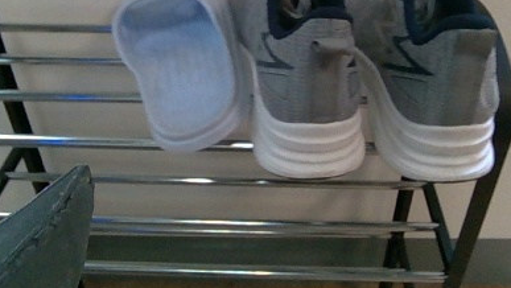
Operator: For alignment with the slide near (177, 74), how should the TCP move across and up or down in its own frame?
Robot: left 8.4 cm, down 15.1 cm
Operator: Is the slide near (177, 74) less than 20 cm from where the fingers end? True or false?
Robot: false
